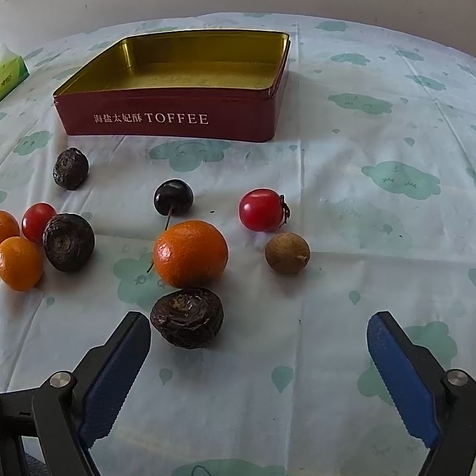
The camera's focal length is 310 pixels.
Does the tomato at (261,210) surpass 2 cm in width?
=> yes
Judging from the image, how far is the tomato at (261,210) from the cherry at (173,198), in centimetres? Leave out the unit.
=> 6.1
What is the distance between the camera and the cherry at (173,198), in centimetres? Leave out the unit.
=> 20.0
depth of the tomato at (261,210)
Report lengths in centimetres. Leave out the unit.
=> 19.0
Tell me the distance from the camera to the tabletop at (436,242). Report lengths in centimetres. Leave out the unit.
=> 19.9
